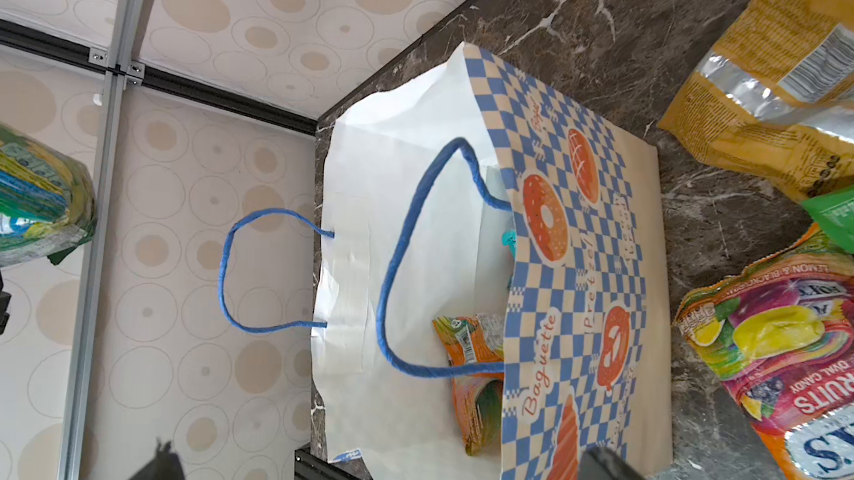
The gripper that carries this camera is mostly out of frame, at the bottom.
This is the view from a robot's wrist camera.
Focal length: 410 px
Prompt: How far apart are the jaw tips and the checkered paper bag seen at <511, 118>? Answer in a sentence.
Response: The distance from the fingertips to the checkered paper bag is 18.9 centimeters.

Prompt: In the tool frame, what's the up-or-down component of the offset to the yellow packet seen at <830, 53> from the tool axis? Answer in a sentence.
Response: Seen from the wrist camera, the yellow packet seen at <830, 53> sits off the gripper axis vertically, at 6.9 centimeters up.

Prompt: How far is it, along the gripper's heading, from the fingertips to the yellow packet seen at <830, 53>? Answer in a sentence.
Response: Along where the gripper points, the separation between its tips and the yellow packet seen at <830, 53> is 23.7 centimeters.

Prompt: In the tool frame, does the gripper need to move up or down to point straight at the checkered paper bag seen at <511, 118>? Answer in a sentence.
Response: In the gripper frame, pointing straight at the checkered paper bag seen at <511, 118> requires the gripper to move up.

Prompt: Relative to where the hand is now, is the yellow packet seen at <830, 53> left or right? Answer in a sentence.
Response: In this image, the yellow packet seen at <830, 53> sits on the gripper's right.

